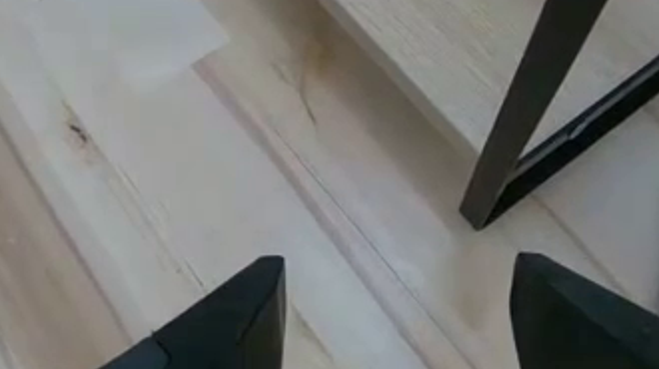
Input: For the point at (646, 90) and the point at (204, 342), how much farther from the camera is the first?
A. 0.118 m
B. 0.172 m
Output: B. 0.172 m
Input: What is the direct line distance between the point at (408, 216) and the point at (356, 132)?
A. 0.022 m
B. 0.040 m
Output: B. 0.040 m
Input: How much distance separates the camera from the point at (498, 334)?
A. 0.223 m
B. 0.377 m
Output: A. 0.223 m
